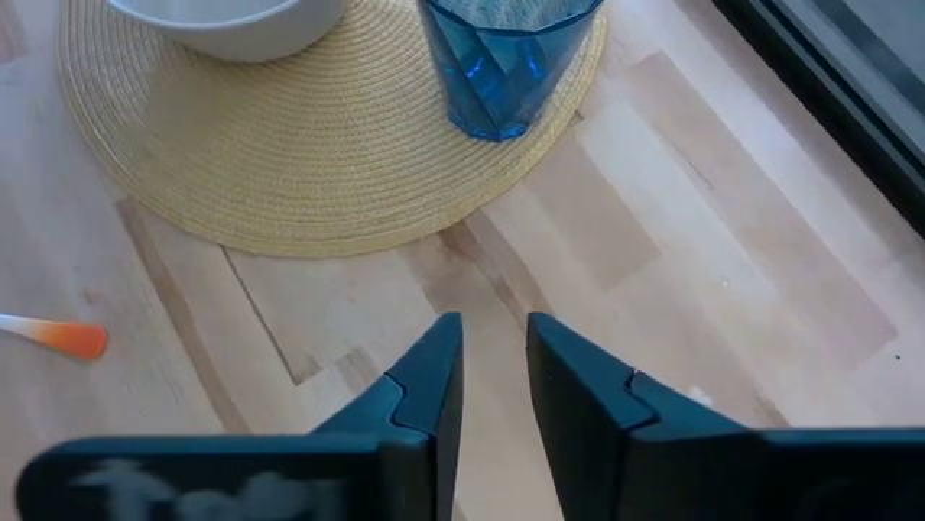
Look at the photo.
In the gripper's frame, what is the left/right and up/down move toward the orange utensil located at x=75, y=339?
A: right by 9.1 inches and up by 3.2 inches
B: left by 9.1 inches and up by 3.2 inches
C: left by 9.1 inches and down by 3.2 inches
D: right by 9.1 inches and down by 3.2 inches
Answer:
C: left by 9.1 inches and down by 3.2 inches
Are the gripper fingertips closer than 12 inches to the bowl located at x=252, y=31?
A: Yes
B: No
Answer:
A: Yes
is the round woven placemat located at x=299, y=157 left of the jaws
A: Yes
B: No
Answer:
A: Yes
Along the tool's pointing axis, how far past the tip is the orange utensil located at x=75, y=339?
A: 11.4 inches
B: 5.3 inches
Answer:
B: 5.3 inches
Tell me whether the jaws would still fall short of the round woven placemat located at x=299, y=157 once pushed 4.3 inches along their axis.
A: Yes
B: No
Answer:
A: Yes
